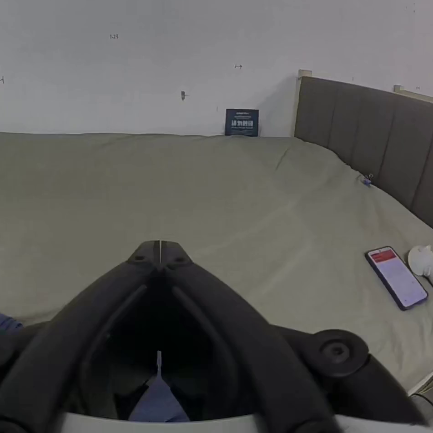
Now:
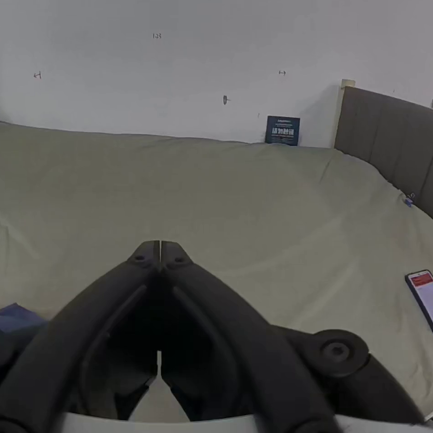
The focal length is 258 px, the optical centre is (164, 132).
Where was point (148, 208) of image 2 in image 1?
[105, 200]
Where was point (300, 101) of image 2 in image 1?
[257, 93]
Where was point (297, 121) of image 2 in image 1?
[256, 112]
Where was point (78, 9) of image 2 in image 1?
[38, 13]
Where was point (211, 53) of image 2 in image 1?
[168, 51]
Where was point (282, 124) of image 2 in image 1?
[241, 116]
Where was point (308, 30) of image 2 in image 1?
[263, 24]
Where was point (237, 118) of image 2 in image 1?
[195, 113]
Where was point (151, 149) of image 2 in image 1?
[112, 147]
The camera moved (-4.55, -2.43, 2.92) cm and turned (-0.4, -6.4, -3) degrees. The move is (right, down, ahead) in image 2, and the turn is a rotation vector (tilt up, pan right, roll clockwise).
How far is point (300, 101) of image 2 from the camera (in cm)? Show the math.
In image 1: (257, 93)
Lens distortion: too large to triangulate
Estimated depth ≈ 115.5 cm
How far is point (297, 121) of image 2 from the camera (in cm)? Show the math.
In image 1: (256, 112)
Lens distortion: too large to triangulate
Estimated depth ≈ 118.2 cm
